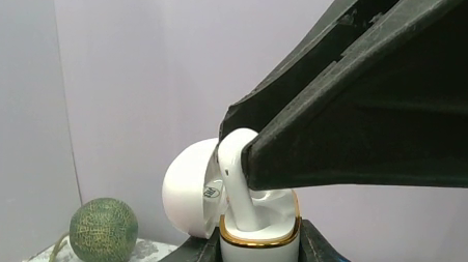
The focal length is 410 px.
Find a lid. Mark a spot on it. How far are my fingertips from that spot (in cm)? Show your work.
Where the fingertips would meet: at (260, 225), depth: about 14.9 cm
Lid: at (193, 199), depth: about 10.3 cm
Ahead = object depth - fingertip depth = 10.3 - 14.9 = -4.6 cm
Right of the fingertips: about -1.7 cm
Down from the fingertips: about -1.2 cm
Distance = sqrt(ahead^2 + right^2 + down^2) = sqrt((-4.6)^2 + (-1.7)^2 + (-1.2)^2) = 5.0 cm
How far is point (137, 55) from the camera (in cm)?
74.7
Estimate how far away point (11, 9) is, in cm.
68.6
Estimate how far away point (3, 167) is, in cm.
71.6
